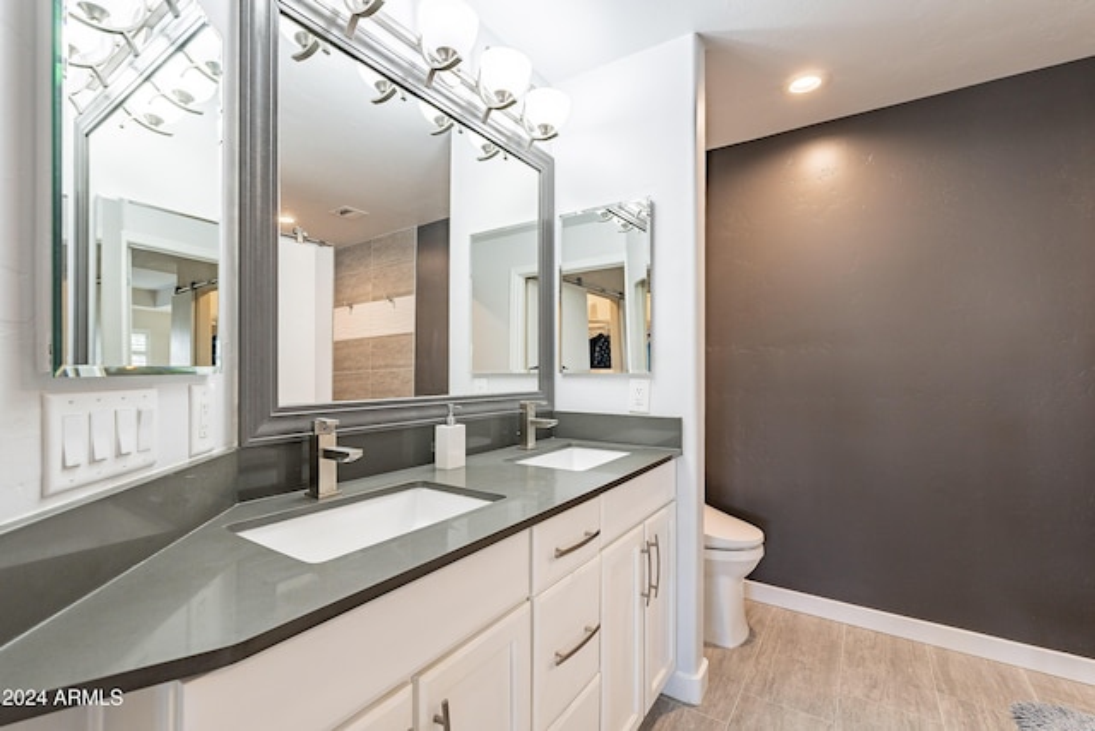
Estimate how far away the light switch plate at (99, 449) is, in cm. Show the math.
Opposite edges: (42, 443), (157, 443)
Actual size ~ 14.8 cm
Size in pixels = 157 - 42 = 115 px
Focal length ~ 470 px
Depth = focal length * actual size / size in pixels = 470 * 14.8 / 115 = 60.5 cm
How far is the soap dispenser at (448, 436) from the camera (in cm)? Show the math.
Opposite edges: (449, 402), (449, 469)
Actual size ~ 20.5 cm
Size in pixels = 469 - 402 = 67 px
Depth = focal length * actual size / size in pixels = 470 * 20.5 / 67 = 143.8 cm
